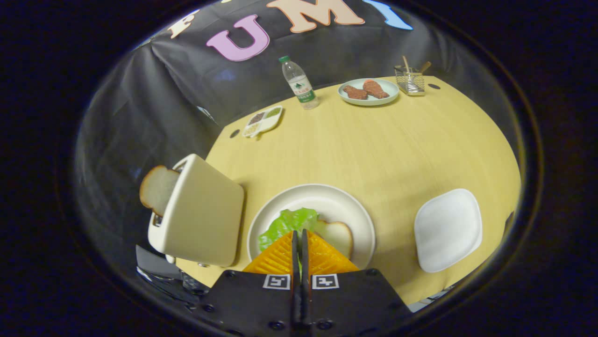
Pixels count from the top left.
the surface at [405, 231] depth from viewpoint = 183 millimeters
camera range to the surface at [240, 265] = 249 millimeters
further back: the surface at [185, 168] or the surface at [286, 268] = The surface at [185, 168]
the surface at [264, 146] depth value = 460 millimeters
